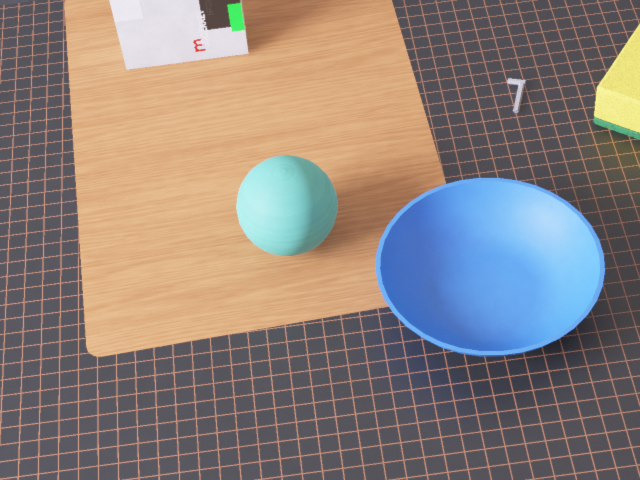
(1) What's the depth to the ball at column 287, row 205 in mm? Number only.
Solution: 924
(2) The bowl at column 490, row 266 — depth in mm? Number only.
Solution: 950
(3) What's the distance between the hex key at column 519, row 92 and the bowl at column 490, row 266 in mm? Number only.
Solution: 169
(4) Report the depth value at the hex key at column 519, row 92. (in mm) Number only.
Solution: 1054
